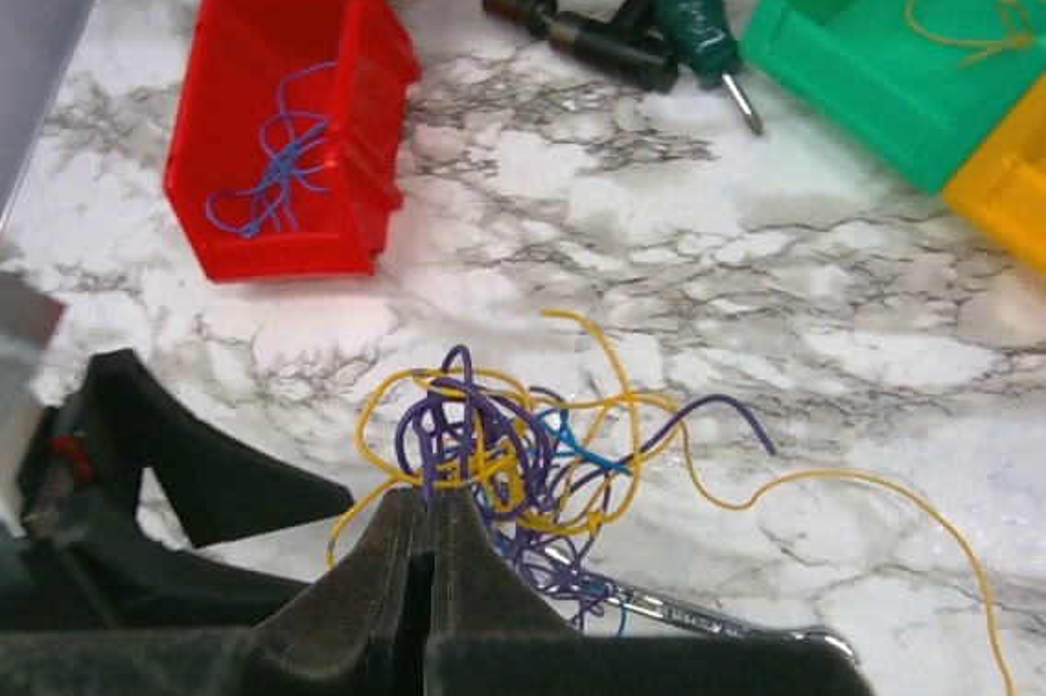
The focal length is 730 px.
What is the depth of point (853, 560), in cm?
31.5
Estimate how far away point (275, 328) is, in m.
0.47
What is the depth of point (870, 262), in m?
0.34
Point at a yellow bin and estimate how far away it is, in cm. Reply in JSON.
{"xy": [999, 188], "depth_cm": 28.6}
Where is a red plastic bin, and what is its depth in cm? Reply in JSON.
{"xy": [275, 23], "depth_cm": 45.8}
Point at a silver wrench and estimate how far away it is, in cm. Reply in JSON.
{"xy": [660, 606], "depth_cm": 34.0}
